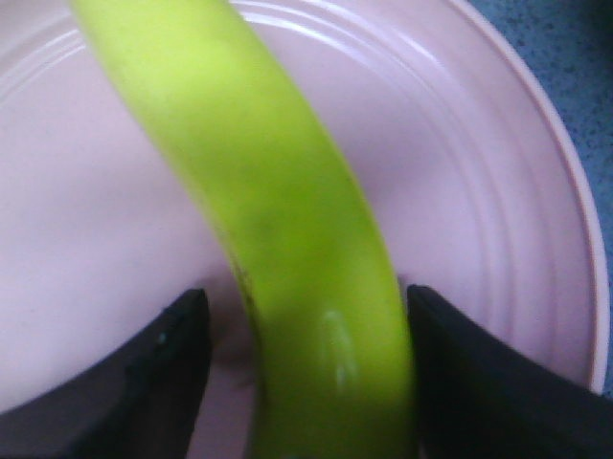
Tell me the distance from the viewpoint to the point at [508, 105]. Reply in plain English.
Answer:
Roughly 13.1 centimetres.
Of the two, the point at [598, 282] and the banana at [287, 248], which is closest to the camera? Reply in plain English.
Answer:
The banana at [287, 248], by the look of it.
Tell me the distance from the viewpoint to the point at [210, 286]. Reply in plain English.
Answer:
It's 13.0 centimetres away.
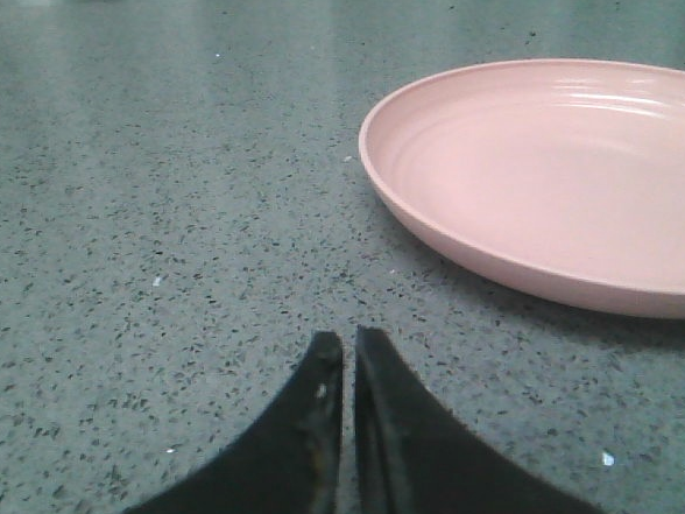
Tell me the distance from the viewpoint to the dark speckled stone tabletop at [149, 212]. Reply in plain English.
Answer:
Roughly 25.0 centimetres.
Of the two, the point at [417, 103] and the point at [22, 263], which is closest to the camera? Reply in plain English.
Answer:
The point at [22, 263], by the look of it.
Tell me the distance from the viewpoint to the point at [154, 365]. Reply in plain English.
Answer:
It's 17.8 centimetres away.
